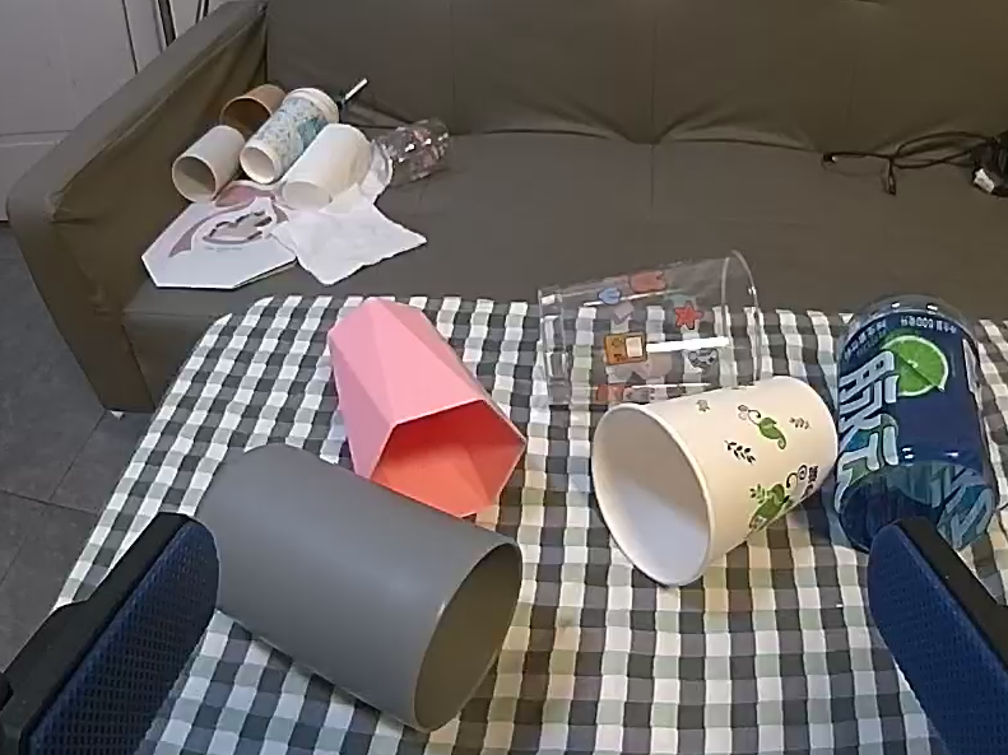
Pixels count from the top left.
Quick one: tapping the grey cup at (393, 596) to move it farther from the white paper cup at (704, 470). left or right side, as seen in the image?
right
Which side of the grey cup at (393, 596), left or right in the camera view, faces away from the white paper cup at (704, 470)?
left
